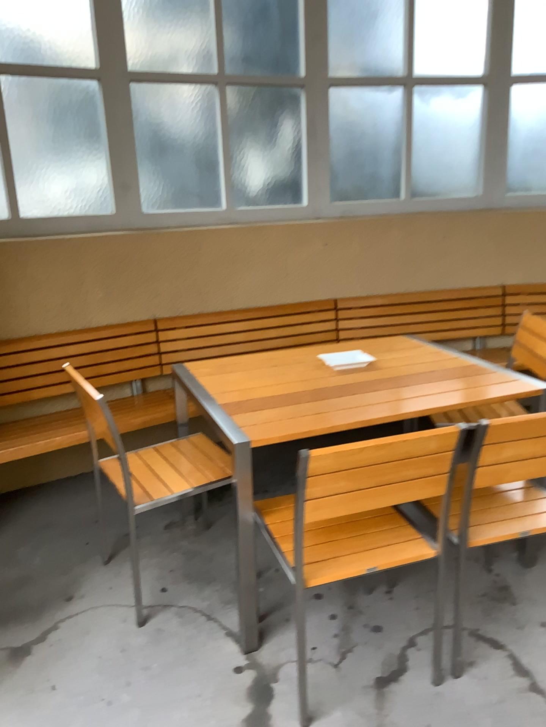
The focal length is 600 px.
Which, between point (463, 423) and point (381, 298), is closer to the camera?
point (463, 423)

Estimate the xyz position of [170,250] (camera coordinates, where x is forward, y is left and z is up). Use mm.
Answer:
(3193, 536, 560)

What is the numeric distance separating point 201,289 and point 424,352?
1.32 metres

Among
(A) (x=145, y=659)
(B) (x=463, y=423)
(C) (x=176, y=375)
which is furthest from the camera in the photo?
(C) (x=176, y=375)

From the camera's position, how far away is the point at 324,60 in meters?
3.39

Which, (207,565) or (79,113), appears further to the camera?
(79,113)

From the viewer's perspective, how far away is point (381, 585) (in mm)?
2229

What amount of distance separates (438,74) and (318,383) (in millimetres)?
2379

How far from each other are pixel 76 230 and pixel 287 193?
127 cm

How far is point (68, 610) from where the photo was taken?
7.00ft

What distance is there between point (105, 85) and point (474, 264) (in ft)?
7.71

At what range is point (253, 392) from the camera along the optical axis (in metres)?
2.11

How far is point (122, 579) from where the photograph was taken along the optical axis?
2.29 m

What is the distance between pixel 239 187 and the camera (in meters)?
3.46

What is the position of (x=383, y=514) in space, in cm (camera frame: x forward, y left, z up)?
(186, -35, -49)

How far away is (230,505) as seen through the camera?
2895 mm

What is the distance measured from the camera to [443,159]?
3.72 m

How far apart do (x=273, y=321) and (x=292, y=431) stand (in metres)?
1.70

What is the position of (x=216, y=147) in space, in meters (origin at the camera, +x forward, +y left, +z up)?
(3.35, 0.31, 1.16)

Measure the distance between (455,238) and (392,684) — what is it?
2.66m

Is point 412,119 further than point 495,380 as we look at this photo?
Yes

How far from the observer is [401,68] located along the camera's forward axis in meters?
3.51

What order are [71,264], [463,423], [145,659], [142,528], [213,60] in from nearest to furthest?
[463,423] → [145,659] → [142,528] → [71,264] → [213,60]
